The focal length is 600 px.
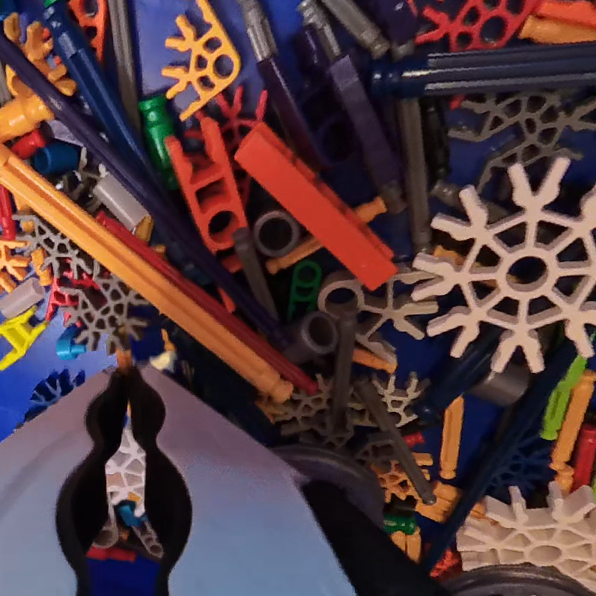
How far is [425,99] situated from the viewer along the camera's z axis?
4.99 inches

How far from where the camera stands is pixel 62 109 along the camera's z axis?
11.5cm

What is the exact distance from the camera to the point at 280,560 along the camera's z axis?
79mm

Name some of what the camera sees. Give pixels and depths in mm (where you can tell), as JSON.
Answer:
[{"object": "yellow clip", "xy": [10, 337], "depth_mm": 142}, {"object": "big white snowflake connector", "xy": [531, 271], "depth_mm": 136}, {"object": "small white connector", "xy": [123, 469]}, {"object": "long orange rod", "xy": [127, 263], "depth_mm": 124}]

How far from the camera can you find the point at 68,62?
0.382ft

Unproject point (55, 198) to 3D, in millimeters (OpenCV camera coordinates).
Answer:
(-49, -20, 119)

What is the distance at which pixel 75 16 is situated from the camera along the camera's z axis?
11.9 centimetres

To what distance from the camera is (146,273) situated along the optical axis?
0.416 feet

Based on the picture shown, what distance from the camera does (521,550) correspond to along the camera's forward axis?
16.0 cm

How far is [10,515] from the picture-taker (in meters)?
0.076
